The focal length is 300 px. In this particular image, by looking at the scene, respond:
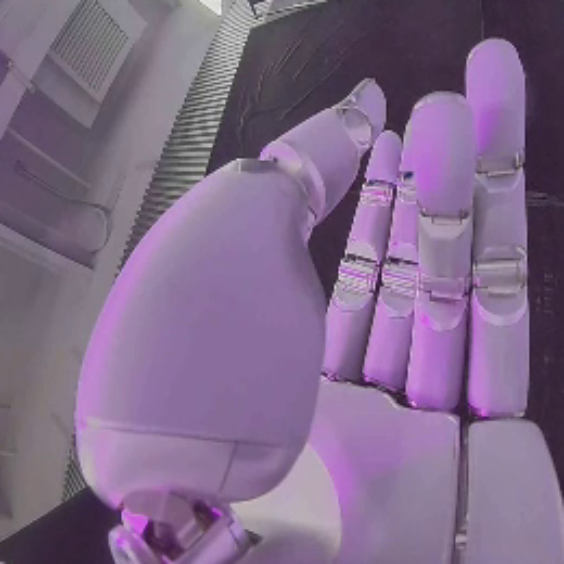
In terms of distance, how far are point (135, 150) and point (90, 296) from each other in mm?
850

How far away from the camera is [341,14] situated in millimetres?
1035

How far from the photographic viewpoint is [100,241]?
1.81m

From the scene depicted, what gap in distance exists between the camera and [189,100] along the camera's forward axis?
1.55 meters

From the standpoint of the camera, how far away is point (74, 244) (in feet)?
5.53

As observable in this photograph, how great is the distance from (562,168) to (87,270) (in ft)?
7.90

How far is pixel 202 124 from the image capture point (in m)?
1.42

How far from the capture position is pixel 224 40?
1494 millimetres

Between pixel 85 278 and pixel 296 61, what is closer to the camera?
pixel 296 61

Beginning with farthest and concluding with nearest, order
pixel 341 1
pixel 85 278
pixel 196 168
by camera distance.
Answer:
pixel 85 278 > pixel 196 168 > pixel 341 1

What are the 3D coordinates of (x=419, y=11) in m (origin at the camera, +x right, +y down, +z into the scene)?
(0.525, -0.809, 0.838)

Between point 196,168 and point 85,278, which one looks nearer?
point 196,168

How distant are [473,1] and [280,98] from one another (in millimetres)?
855

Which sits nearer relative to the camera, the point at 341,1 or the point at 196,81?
the point at 341,1

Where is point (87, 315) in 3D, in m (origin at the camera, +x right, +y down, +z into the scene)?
(-1.276, 0.223, 1.740)

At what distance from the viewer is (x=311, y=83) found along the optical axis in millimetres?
1062

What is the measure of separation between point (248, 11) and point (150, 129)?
3.074 ft

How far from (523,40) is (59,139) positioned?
2438mm

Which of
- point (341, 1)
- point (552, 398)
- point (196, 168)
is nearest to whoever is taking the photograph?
point (552, 398)

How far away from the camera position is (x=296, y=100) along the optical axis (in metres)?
1.09

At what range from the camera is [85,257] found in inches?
68.57

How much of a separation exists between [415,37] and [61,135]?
6.717ft

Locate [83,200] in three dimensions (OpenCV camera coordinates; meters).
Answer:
(-1.333, -0.376, 1.696)
